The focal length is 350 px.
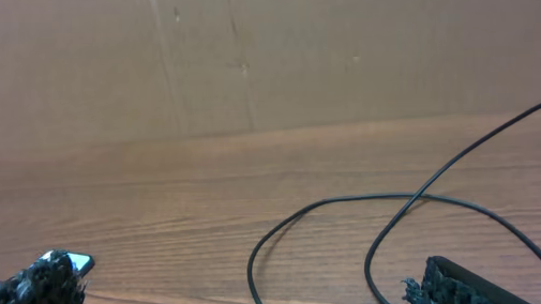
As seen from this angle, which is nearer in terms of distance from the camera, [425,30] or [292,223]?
[292,223]

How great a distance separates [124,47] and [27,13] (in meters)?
0.204

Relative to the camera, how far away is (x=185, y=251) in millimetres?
390

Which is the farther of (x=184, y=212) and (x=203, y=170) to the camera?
(x=203, y=170)

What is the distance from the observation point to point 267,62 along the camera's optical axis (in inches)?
23.52

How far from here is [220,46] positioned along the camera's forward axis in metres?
0.599

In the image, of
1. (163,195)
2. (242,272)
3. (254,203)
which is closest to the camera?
(242,272)

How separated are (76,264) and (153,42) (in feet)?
1.318

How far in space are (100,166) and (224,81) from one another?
0.920 ft

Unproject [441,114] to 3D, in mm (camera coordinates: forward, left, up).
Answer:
(586, -283, 63)

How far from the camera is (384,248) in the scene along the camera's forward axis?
34.9 centimetres

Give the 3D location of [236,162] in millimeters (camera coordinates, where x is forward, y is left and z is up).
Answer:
(564, 56, -16)

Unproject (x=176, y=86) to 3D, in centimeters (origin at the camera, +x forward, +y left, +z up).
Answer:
(64.6, 17.8, 12.4)

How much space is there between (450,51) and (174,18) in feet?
1.486

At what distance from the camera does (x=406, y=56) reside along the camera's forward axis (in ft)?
1.821

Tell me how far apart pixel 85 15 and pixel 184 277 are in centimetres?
52.3

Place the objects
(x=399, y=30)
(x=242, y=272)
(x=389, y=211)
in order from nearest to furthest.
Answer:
(x=242, y=272), (x=389, y=211), (x=399, y=30)

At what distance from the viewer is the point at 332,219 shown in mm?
400

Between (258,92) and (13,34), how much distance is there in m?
0.504

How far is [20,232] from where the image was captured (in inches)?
18.68

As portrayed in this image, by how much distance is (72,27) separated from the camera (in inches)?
24.72

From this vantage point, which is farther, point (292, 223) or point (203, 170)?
point (203, 170)

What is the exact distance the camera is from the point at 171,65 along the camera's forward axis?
0.629 metres
